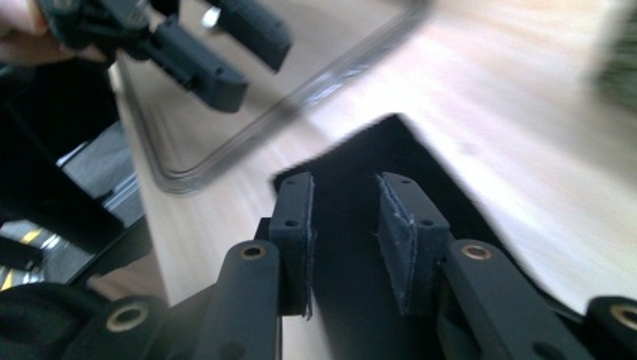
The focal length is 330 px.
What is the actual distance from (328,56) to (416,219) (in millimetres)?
158

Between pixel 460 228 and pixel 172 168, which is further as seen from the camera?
pixel 172 168

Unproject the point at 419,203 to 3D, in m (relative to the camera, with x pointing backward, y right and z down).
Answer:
(-0.080, 0.025, 0.006)

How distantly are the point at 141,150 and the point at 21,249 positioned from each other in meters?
1.452

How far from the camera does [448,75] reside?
0.538ft

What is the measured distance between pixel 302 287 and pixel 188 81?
0.101 metres

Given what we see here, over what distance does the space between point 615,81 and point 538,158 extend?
0.038 metres

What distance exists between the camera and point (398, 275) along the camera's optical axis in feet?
0.261

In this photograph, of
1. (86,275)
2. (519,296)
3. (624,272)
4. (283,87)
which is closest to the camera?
(519,296)

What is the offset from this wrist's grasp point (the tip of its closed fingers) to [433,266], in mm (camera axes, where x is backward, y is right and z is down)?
(40, 17, 11)

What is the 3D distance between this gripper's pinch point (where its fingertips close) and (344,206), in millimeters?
31

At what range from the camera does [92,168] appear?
1.469m

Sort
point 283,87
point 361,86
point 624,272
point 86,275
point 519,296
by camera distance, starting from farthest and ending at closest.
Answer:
point 86,275 > point 283,87 > point 361,86 > point 624,272 > point 519,296

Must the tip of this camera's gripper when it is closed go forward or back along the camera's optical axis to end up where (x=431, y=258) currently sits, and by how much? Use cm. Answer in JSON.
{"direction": "back", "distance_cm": 4.1}

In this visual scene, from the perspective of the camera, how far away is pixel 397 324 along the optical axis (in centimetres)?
9.8

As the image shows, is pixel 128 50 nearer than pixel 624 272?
No

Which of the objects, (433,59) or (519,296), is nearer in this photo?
(519,296)

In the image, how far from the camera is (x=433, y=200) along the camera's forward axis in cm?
13.3

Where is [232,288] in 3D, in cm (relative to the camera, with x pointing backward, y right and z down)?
(-5.8, -1.5, 1.9)

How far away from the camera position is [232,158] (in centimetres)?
18.8

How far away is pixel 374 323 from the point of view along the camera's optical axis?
0.335 ft

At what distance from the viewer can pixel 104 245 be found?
438 mm

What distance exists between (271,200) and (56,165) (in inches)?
13.55

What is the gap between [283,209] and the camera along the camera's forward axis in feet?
0.262

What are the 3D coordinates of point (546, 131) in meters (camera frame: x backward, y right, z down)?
(-0.132, 0.093, -0.020)

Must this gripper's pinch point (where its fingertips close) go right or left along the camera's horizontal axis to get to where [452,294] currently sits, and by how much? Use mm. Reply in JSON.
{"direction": "right", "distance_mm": 19}

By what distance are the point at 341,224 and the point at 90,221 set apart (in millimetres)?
412
